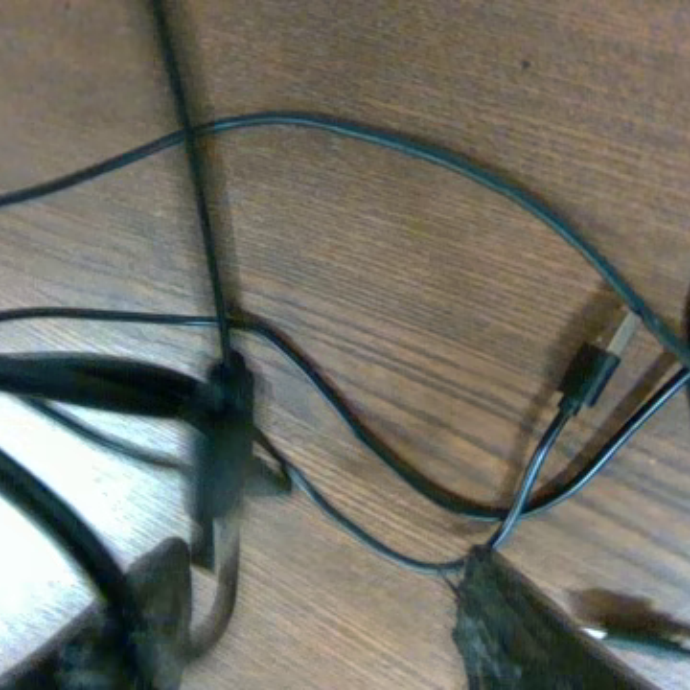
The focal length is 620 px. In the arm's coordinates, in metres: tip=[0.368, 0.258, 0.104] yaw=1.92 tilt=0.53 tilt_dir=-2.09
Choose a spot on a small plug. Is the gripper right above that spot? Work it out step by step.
Small plug: pixel (595, 363)
Where the gripper would land: (456, 442)
Gap right in the image ≈ 0.041 m
Gap up in the image ≈ 0.028 m
Image right, in the arm's axes = (cos(yaw), sin(yaw)) = (cos(1.92), sin(1.92)) = (-0.342, 0.940)
Image up, in the arm's axes = (-sin(yaw), cos(yaw)) = (-0.940, -0.342)
Move = gap right * image right + gap up * image up = 0.041 * (-0.342, 0.940) + 0.028 * (-0.940, -0.342) = (-0.040, 0.029) m
Goal = tip + move = (0.368, 0.258) + (-0.040, 0.029) = (0.328, 0.287) m
Length of the move = sqrt((-0.040)^2 + 0.029^2) = 0.049 m
Lined up (within 0.02 m)? 0.049 >= 0.02, so no
